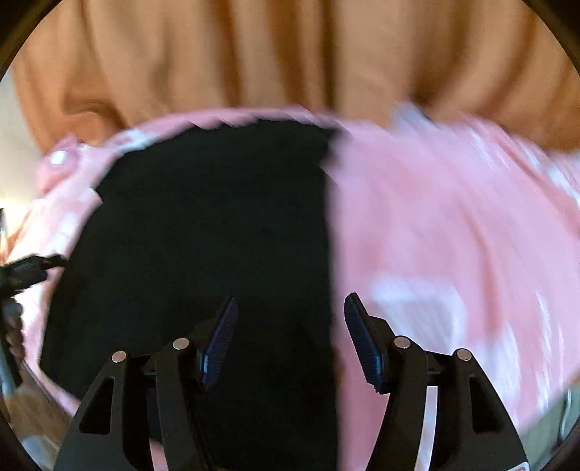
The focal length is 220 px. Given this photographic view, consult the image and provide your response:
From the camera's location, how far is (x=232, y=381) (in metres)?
0.144

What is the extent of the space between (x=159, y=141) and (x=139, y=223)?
26.0 cm

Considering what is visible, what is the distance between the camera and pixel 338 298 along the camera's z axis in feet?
0.613

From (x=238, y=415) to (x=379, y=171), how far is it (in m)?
0.324

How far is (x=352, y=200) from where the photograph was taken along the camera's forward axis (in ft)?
0.841

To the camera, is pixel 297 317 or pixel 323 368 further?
pixel 297 317

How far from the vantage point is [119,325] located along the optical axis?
6.50 inches

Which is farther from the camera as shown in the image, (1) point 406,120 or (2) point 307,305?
(1) point 406,120

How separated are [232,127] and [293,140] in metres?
0.144

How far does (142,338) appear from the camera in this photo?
0.523 ft

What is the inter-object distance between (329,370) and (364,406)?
45 mm

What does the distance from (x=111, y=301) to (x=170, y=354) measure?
0.192m

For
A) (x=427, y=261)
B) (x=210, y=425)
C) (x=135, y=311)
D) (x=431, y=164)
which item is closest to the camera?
(x=210, y=425)

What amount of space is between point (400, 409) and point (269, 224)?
202mm

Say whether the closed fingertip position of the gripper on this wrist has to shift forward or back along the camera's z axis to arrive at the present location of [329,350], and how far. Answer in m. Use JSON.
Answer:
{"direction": "forward", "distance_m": 0.025}

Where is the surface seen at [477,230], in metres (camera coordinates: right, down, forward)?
(0.254, -0.016, 0.225)

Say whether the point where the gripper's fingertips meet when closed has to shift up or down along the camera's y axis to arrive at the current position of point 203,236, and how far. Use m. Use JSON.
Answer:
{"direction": "up", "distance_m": 0.042}

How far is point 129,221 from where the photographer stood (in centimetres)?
24.6

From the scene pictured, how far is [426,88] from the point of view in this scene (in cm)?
41.5

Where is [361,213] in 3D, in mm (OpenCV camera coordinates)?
(81, -33, 245)

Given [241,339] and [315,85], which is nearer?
[241,339]

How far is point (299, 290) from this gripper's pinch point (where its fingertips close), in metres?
0.056

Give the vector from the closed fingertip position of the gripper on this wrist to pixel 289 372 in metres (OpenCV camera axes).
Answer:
(-0.003, 0.061, 0.018)

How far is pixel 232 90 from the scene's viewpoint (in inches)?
15.82

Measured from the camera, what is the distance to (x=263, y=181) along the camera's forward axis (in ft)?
0.881

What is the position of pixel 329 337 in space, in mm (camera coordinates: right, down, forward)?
(29, 74, 160)

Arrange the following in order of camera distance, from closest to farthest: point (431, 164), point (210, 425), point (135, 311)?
point (210, 425) < point (135, 311) < point (431, 164)
